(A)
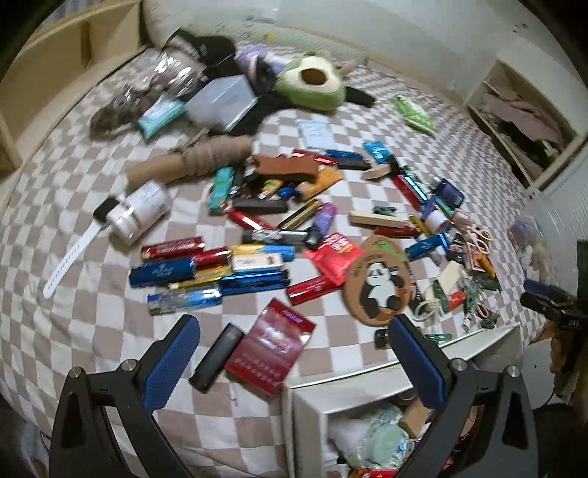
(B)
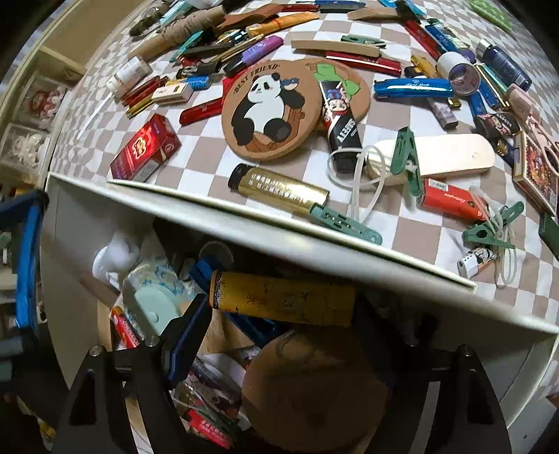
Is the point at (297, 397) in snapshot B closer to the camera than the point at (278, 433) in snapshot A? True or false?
True.
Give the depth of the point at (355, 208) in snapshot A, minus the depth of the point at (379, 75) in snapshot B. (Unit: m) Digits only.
0.201
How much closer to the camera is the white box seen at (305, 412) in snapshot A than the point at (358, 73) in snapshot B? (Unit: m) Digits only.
0.034
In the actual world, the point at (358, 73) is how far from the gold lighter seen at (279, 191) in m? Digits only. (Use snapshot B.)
0.155
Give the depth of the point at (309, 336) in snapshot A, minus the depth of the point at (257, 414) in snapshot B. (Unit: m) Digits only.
0.114
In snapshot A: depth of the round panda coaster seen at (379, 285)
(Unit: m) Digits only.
0.270
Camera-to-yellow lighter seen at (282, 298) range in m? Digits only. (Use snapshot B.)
0.110
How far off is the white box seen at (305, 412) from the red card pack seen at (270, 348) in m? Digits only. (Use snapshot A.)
0.086
